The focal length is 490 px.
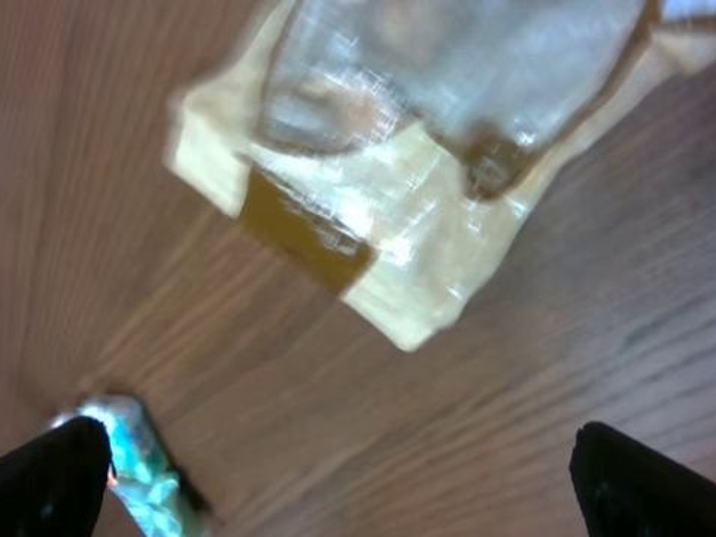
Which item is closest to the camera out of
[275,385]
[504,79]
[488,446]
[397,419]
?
[504,79]

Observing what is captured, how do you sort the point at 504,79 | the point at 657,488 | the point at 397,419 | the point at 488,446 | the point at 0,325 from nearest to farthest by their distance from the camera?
the point at 657,488, the point at 504,79, the point at 488,446, the point at 397,419, the point at 0,325

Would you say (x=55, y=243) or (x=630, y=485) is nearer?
(x=630, y=485)

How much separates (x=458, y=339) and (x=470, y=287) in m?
0.041

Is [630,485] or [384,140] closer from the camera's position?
[630,485]

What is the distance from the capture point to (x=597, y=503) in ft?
0.286

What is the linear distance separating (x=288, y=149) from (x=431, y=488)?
21.1cm

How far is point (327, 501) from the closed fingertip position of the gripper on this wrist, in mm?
279

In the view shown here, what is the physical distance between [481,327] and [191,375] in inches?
8.68

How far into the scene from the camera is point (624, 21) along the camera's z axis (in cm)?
14.3

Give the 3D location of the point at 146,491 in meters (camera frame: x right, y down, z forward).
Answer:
(-0.180, 0.190, 0.405)

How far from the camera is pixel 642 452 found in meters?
0.078

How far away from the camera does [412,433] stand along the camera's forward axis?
27.1 centimetres

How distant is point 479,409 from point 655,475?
175 millimetres

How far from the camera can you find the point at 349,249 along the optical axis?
203mm

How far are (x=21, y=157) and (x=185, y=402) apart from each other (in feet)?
0.682

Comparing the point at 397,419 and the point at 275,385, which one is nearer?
the point at 397,419

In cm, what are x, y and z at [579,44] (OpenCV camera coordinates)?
(6.9, -7.0, 15.1)

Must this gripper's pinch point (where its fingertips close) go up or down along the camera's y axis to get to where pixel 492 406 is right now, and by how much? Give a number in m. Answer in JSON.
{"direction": "down", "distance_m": 0.033}

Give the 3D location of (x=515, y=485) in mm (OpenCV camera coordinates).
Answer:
(82, 114, 255)

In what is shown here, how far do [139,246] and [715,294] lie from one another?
0.974ft

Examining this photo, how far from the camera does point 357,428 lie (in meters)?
0.290

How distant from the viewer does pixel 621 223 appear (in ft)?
0.573

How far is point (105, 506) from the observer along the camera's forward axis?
1.825 ft

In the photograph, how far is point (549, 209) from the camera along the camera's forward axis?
0.601 ft

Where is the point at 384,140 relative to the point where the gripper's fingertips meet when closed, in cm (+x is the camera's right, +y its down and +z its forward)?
(1.3, -8.1, 8.3)

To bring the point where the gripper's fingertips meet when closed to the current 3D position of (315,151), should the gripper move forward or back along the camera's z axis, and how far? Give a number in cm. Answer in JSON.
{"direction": "forward", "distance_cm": 9.4}
